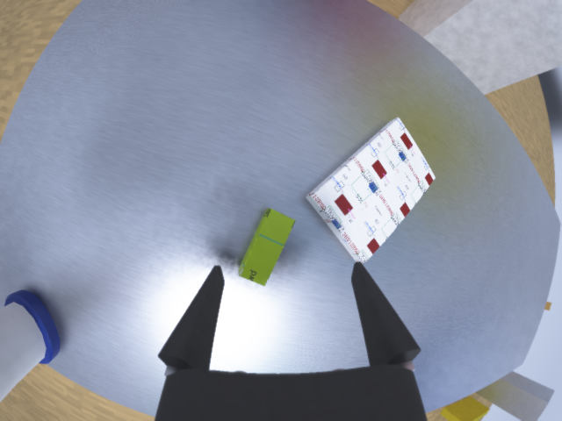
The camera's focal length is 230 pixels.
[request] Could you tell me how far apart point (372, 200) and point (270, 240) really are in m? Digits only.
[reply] 0.10
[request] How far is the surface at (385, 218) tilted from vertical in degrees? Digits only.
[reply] 90
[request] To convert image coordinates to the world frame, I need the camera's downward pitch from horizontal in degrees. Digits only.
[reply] 78
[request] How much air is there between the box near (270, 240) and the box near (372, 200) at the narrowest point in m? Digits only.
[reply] 0.02
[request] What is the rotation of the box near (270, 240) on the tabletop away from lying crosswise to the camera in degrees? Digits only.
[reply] 65
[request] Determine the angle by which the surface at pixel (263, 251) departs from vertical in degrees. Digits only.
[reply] 90
